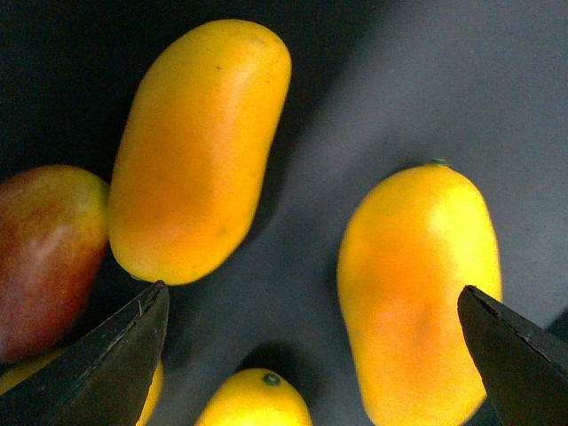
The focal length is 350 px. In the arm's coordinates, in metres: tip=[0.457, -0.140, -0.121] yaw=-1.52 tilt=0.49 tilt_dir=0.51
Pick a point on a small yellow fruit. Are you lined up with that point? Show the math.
Small yellow fruit: at (255, 397)
Spot straight below the gripper: (335, 250)
Offset right in the picture ≈ -0.031 m
Offset up in the picture ≈ -0.063 m
Picture right, in the arm's axes = (cos(yaw), sin(yaw)) = (cos(-1.52), sin(-1.52)) = (0.051, -0.999)
Picture up, in the arm's axes = (-sin(yaw), cos(yaw)) = (0.999, 0.051)
Move = offset right × picture right + offset up × picture up = -0.031 × (0.051, -0.999) + (-0.063) × (0.999, 0.051) = (-0.065, 0.028) m
Goal = tip + move = (0.457, -0.140) + (-0.065, 0.028) = (0.392, -0.112) m
Distance to move = √((-0.065)² + 0.028²) = 0.071 m
Lined up (within 0.02 m)? 0.071 ≥ 0.02, so no
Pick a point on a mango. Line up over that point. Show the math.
Mango: at (419, 241)
Spot straight below the gripper: (335, 250)
Offset right in the picture ≈ 0.033 m
Offset up in the picture ≈ 0.012 m
Picture right, in the arm's axes = (cos(yaw), sin(yaw)) = (cos(-1.52), sin(-1.52)) = (0.051, -0.999)
Picture up, in the arm's axes = (-sin(yaw), cos(yaw)) = (0.999, 0.051)
Move = offset right × picture right + offset up × picture up = 0.033 × (0.051, -0.999) + 0.012 × (0.999, 0.051) = (0.014, -0.032) m
Goal = tip + move = (0.457, -0.140) + (0.014, -0.032) = (0.471, -0.172) m
Distance to move = √(0.014² + (-0.032)²) = 0.035 m
Lined up before moving (within 0.02 m)? 0.035 ≥ 0.02, so no
